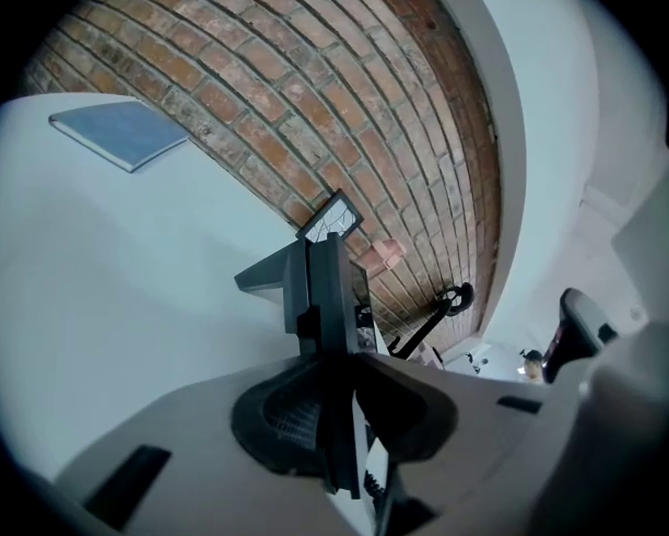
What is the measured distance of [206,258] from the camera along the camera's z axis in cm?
15.4

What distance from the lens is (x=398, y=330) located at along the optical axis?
956 mm

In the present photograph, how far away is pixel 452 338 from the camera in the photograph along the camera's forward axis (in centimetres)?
148.4

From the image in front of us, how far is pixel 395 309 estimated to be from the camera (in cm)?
76.8

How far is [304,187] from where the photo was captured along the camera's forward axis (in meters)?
0.350

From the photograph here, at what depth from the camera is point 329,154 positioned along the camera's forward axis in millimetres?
317

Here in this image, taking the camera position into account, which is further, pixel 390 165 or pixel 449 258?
pixel 449 258

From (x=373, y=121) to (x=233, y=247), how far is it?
1.233 feet

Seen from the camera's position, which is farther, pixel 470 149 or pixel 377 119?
pixel 470 149

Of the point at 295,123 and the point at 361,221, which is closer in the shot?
the point at 295,123

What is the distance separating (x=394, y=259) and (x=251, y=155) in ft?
1.324

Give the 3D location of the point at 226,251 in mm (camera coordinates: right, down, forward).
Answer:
(-136, -21, 186)

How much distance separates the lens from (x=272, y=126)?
10.04 inches

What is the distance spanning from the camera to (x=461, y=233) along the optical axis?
1.830ft

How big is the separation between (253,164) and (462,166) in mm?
582

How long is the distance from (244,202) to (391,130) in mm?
362

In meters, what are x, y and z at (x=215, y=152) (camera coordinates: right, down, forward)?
(-0.243, -0.236, 0.253)
